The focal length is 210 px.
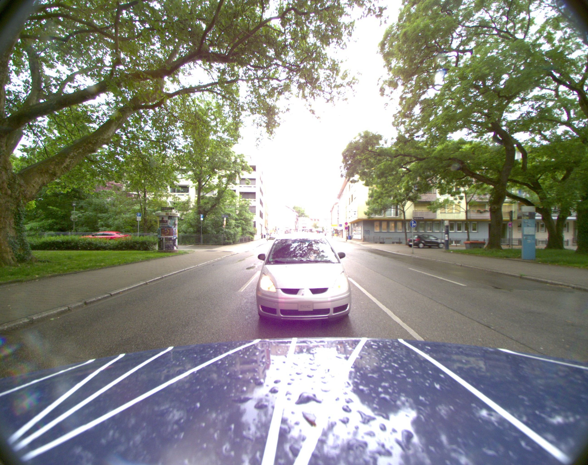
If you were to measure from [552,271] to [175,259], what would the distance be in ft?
59.3

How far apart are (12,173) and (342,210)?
210ft

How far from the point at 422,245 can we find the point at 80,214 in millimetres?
37129

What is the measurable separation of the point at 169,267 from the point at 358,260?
1012 cm

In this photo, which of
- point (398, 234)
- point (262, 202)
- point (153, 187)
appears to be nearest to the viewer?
point (153, 187)

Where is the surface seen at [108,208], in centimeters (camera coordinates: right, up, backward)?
(-2331, 333, -2575)

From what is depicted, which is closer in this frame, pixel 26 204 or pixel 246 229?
pixel 26 204

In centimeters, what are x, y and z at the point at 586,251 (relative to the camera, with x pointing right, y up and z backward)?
(1621, -92, -1150)

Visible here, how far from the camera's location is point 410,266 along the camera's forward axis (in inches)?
410

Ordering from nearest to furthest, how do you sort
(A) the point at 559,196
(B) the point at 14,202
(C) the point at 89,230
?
(B) the point at 14,202
(A) the point at 559,196
(C) the point at 89,230

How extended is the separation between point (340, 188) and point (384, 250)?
161 feet

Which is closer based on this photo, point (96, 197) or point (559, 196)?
point (559, 196)

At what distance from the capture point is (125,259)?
1062 cm

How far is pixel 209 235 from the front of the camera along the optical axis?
2490 cm

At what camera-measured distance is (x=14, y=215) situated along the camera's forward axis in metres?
7.06

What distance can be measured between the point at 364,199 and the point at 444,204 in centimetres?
1084

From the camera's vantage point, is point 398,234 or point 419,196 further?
point 398,234

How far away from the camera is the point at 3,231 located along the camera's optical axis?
6810 mm

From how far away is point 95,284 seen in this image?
260 inches

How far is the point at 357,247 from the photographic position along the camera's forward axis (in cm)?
2260

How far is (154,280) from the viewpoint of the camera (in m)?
7.33

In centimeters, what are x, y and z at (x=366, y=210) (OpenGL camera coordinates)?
(1160, 400, -3353)

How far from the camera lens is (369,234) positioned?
34644 mm
